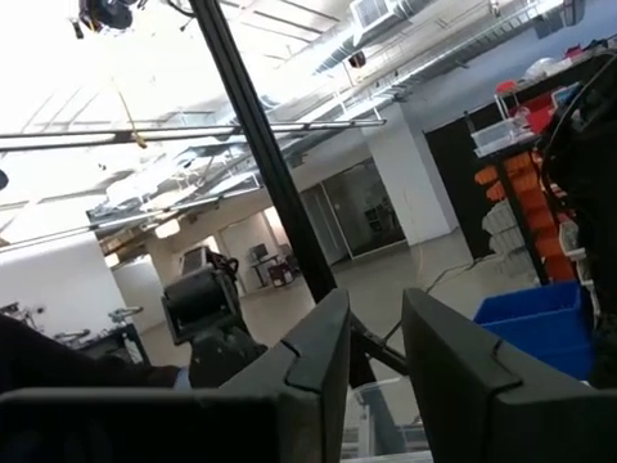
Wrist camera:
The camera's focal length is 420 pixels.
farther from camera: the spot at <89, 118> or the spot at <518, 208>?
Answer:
spot at <89, 118>
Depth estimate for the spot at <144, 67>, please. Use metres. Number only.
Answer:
3.49
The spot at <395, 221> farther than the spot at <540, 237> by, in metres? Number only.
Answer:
3.22
